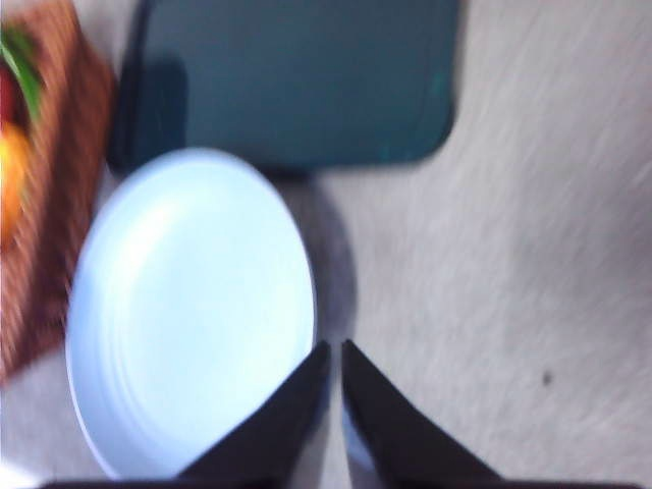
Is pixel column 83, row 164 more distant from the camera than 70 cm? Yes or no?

no

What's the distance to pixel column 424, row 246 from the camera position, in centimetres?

22.0 cm, roughly.

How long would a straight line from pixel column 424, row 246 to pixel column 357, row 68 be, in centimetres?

Close to 10.5 cm.

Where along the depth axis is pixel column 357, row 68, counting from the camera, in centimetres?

The depth is 25.0 cm.

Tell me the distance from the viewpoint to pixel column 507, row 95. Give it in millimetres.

Roughly 211 mm.

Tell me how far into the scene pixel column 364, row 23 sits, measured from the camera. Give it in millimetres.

It's 253 mm away.

